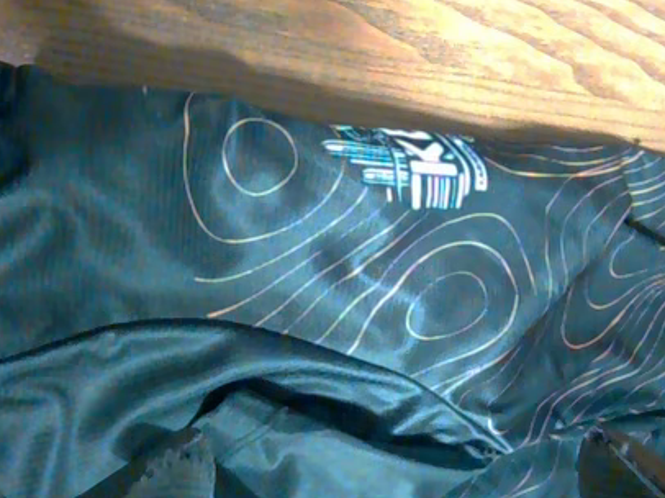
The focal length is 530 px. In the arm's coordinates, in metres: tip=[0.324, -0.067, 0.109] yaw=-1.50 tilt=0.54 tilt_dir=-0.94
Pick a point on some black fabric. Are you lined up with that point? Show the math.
Black fabric: at (387, 300)
Going straight down, the gripper lands at: (256, 308)
Error right in the image ≈ 0.049 m
Error up in the image ≈ 0.000 m
Image right, in the arm's axes = (cos(yaw), sin(yaw)) = (cos(-1.50), sin(-1.50)) = (0.071, -0.997)
Image up, in the arm's axes = (-sin(yaw), cos(yaw)) = (0.997, 0.071)
Move = error right × image right + error up × image up = 0.049 × (0.071, -0.997) + 0.000 × (0.997, 0.071) = (0.003, -0.049) m
New position = tip + move = (0.324, -0.067) + (0.003, -0.049) = (0.327, -0.116) m
Distance to move = √(0.003² + (-0.049)²) = 0.049 m
Lined up (within 0.02 m)? 0.049 ≥ 0.02, so no
